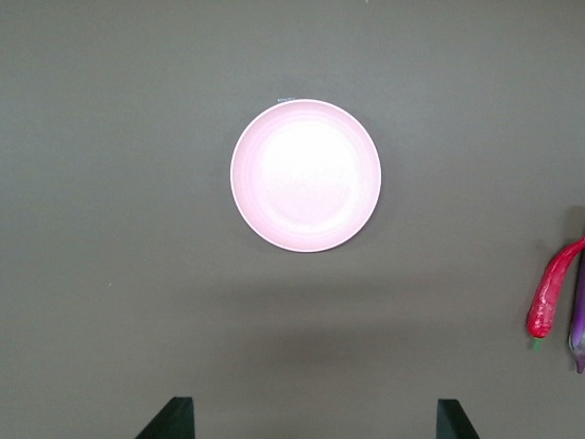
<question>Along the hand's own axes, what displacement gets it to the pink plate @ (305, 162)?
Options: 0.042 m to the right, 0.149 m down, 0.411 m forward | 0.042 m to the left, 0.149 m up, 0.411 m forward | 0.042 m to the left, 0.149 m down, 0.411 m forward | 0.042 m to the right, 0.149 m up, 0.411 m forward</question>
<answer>0.042 m to the left, 0.149 m up, 0.411 m forward</answer>
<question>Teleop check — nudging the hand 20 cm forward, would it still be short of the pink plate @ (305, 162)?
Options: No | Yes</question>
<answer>Yes</answer>
